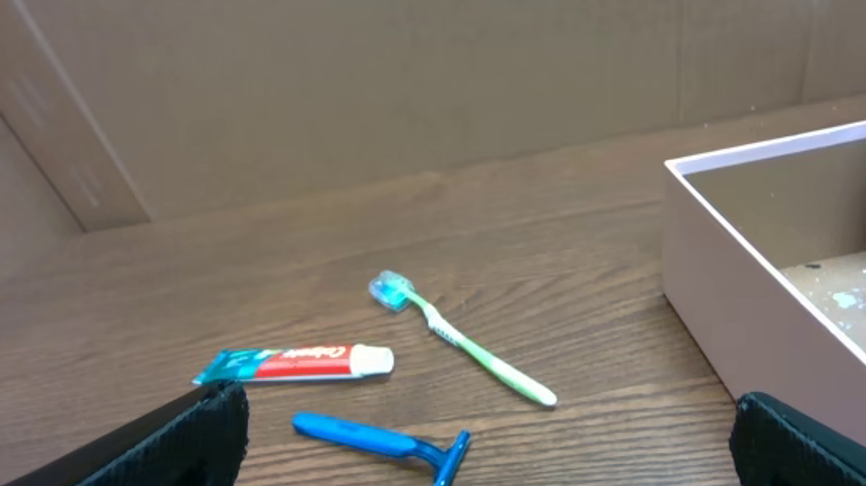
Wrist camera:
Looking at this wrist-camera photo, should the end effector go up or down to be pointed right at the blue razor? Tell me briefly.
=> The gripper should go down.
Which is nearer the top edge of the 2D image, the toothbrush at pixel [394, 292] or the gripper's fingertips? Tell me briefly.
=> The toothbrush at pixel [394, 292] is nearer the top of the 2D image than the gripper's fingertips.
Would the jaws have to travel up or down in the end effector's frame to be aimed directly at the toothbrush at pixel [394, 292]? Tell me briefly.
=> It's down.
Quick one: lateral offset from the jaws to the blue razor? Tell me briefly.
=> Close to 63 millimeters left.
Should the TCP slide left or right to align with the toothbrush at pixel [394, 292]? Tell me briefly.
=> left
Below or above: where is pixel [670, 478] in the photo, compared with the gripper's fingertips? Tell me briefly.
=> In the photo, pixel [670, 478] is below the gripper's fingertips.
